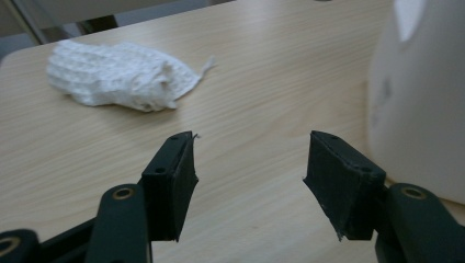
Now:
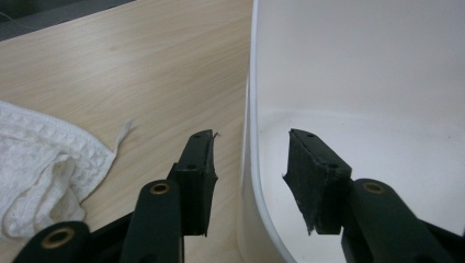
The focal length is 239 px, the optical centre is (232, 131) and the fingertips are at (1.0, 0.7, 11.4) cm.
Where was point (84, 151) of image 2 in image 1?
[179, 71]
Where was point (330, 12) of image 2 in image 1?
out of view
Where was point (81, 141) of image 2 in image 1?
[177, 65]
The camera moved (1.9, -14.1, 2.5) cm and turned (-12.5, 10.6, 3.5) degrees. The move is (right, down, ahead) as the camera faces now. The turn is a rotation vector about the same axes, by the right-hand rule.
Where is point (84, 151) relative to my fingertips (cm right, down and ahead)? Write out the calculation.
Match in image 1: (179, 71)
Lens distortion: small
Corrected for the turn = (179, 71) rotated by (12.5, -10.6, -3.5) degrees = (117, 10)
Disparity in y = 10 - 151 = -141 px
Pixels from centre = 10 - 131 = -121 px
Depth = (focal length * move down - pixels from centre * move ahead) / disparity = (239 * (-14.1) - (-121) * 2.5) / (-141) = (-3369.9 - (-302.5)) / (-141) = -3067.4 / (-141) = 21.8 cm
Right of the camera = (x - centre x) * depth / focal length = (84 - 232) * 21.8 / 239 = -13.5 cm
Down from the camera = (y - centre y) * depth / focal length = (151 - 131) * 21.8 / 239 = 1.8 cm
Offset = (right, down, depth) - fingertips = (-13.5, 1.8, 21.8) - (1.0, 0.7, 11.4) = (-14.5, 1.1, 10.4) cm
Between the fingers? no
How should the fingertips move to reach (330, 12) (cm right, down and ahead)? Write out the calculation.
Match in image 1: out of view, so can't triangulate
Depth ~ 21.3 cm
Right of the camera = (x - centre x) * depth / focal length = (330 - 232) * 21.3 / 239 = 8.7 cm
Down from the camera = (y - centre y) * depth / focal length = (12 - 131) * 21.3 / 239 = -10.6 cm
Offset = (right, down, depth) - fingertips = (8.7, -10.6, 21.3) - (1.0, 0.7, 11.4) = (7.7, -11.3, 9.9) cm
Between the fingers? no
